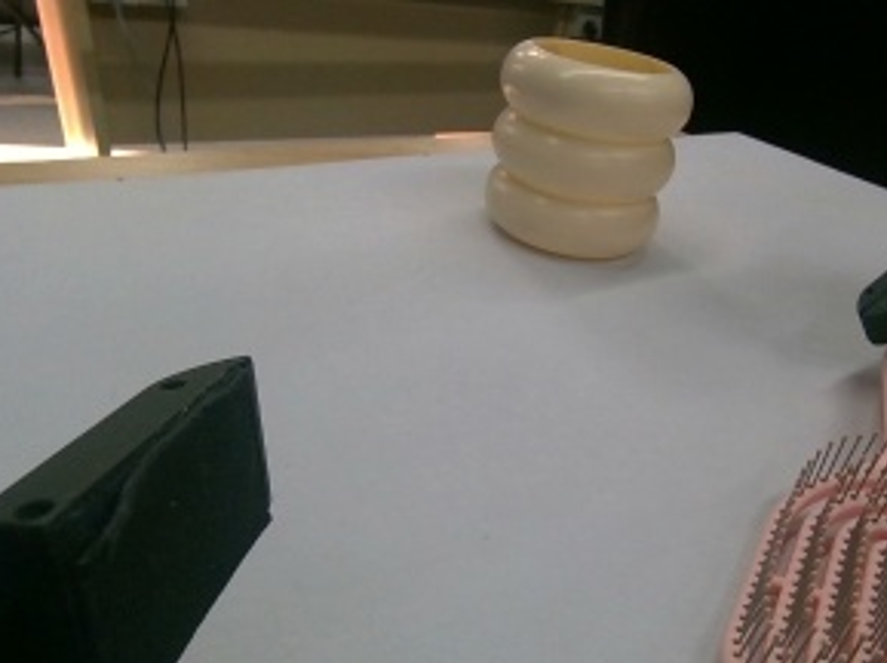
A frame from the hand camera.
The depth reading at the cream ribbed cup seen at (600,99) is three hundred twenty-one millimetres.
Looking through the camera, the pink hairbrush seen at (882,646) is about one hundred seventy-two millimetres away.
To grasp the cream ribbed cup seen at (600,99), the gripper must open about ninety-eight millimetres.
